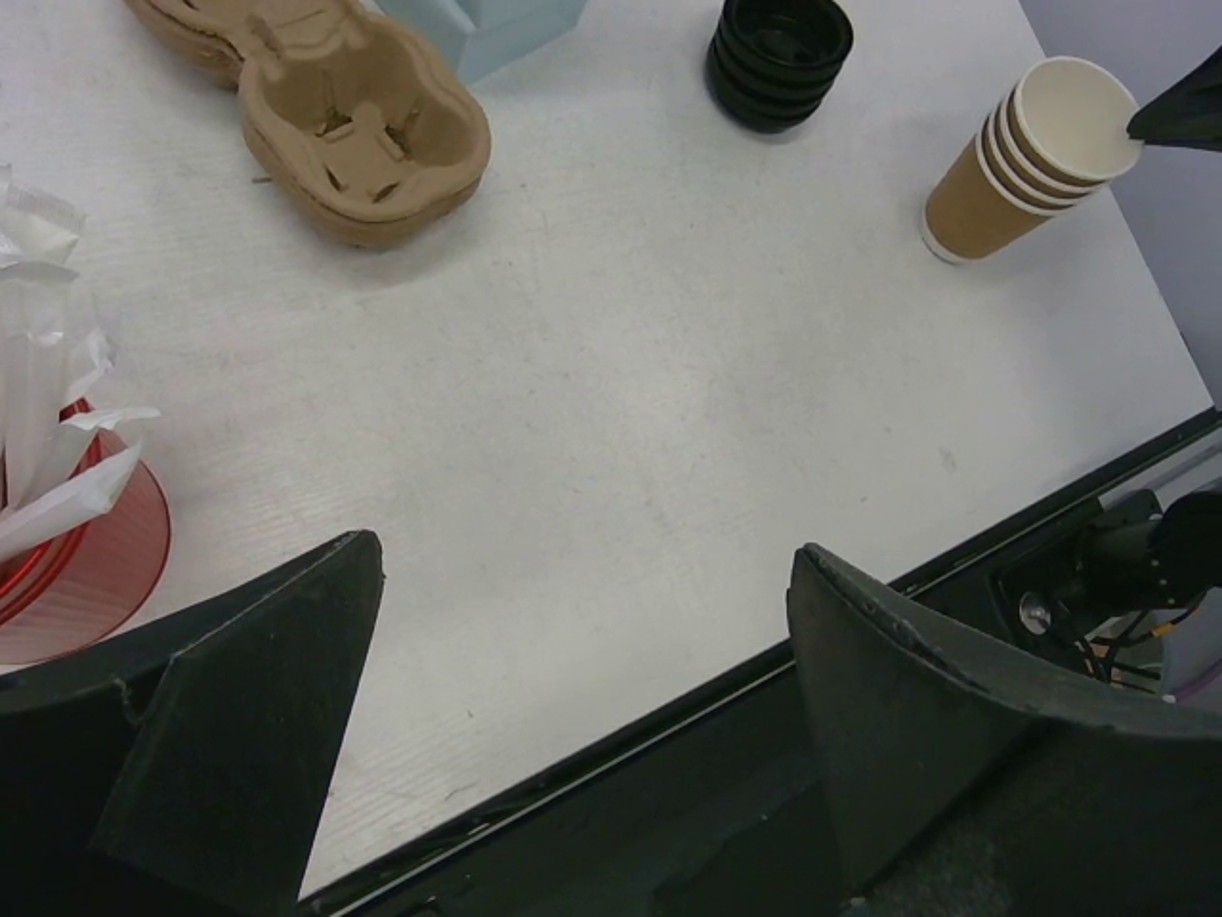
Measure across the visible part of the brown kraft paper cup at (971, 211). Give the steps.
True size ≈ 6.5 cm
Endpoints: (943, 180), (1004, 246)
Size in the image = √((1004 − 943)² + (246 − 180)²) = 90 px
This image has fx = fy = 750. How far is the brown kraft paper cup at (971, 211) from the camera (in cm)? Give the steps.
Distance from the camera = focal length × true size ÷ size in the image = 750 × 6.5 ÷ 90 = 54.2 cm
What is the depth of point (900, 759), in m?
0.091
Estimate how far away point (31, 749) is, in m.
0.061
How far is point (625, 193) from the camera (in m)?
0.485
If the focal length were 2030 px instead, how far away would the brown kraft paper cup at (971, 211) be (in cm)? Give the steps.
Distance from the camera = focal length × true size ÷ size in the image = 2030 × 6.5 ÷ 90 = 146.6 cm
